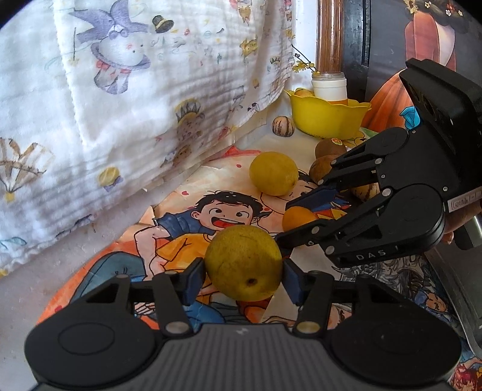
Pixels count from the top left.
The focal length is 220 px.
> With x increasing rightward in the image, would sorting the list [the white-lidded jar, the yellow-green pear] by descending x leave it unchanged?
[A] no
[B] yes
[B] yes
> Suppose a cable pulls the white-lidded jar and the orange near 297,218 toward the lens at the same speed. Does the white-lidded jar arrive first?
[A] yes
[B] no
[B] no
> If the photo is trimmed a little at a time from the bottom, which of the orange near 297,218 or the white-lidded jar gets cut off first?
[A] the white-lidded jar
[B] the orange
[B] the orange
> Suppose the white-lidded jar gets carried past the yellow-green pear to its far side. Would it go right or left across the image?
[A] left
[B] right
[A] left
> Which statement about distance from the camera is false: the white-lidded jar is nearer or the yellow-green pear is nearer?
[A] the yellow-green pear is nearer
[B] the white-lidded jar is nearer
[B] the white-lidded jar is nearer
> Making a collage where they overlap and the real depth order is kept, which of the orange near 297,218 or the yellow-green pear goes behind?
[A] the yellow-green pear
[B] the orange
[B] the orange
